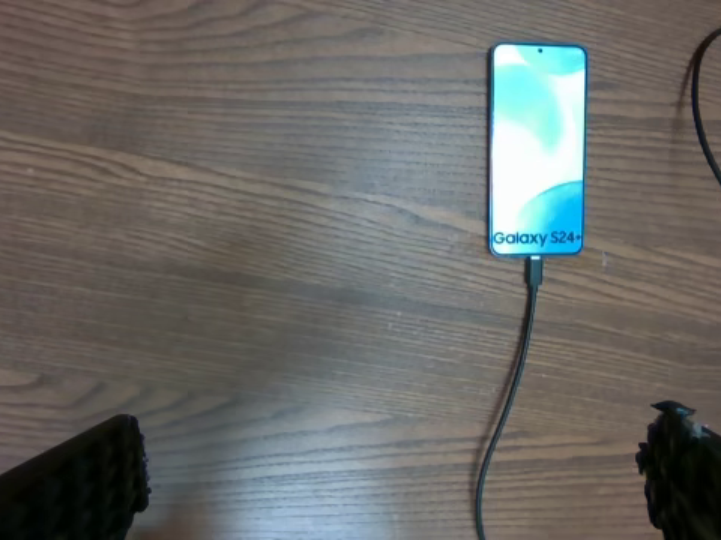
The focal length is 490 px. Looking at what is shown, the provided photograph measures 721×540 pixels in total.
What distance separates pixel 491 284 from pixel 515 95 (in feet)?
0.467

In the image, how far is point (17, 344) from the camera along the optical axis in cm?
34.7

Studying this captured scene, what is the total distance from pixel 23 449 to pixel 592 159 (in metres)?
0.473

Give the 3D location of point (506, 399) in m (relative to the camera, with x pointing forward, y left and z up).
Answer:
(0.383, -0.117, -0.103)

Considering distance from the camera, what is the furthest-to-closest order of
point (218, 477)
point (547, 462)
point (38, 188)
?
point (547, 462) → point (218, 477) → point (38, 188)

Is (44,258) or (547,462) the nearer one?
(44,258)

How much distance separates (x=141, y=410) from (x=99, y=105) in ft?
0.707

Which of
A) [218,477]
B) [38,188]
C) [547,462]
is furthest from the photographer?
[547,462]

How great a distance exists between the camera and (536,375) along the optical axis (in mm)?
384

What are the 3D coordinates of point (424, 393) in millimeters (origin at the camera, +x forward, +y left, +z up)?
(377, -50, -96)

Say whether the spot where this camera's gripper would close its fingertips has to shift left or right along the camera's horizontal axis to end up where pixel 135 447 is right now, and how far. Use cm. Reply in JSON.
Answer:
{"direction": "left", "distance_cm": 4.3}

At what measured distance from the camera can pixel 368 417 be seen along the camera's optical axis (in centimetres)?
37.4

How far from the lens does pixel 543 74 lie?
35.5 centimetres

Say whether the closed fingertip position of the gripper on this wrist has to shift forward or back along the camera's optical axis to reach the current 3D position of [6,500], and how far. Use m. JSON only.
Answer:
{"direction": "back", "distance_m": 0.034}

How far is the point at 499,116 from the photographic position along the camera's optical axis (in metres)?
0.356

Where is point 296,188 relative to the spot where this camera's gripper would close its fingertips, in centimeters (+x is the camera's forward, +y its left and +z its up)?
(25.9, 4.9, 9.3)

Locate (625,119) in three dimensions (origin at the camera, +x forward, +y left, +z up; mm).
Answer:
(374, -209, 119)

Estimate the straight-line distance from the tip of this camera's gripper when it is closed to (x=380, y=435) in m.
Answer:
0.297

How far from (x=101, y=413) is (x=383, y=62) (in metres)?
0.325

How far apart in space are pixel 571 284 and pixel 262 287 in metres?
0.240

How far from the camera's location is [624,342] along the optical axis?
1.276 feet

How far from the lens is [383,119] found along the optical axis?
0.356m

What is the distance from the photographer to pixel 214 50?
0.342m

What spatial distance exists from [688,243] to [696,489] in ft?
1.250

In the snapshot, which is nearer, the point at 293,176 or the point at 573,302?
the point at 293,176

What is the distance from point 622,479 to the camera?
1.309ft

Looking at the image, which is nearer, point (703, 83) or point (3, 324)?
point (3, 324)
